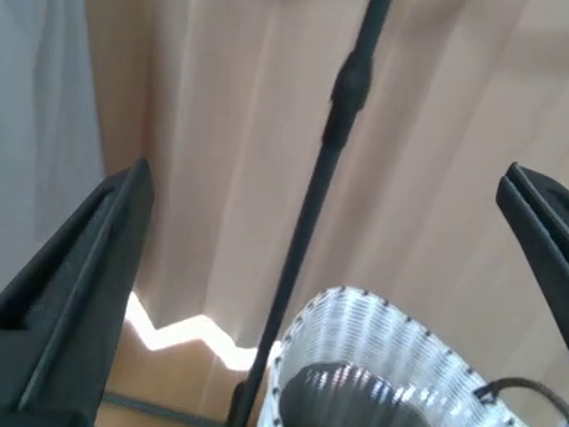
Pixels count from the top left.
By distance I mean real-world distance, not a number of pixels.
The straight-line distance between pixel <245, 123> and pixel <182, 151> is 123 millimetres.
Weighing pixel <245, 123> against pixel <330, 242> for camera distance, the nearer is pixel <245, 123>.
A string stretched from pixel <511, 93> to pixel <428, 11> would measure 188 millimetres.
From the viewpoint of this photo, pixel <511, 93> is 713 millimetres away.
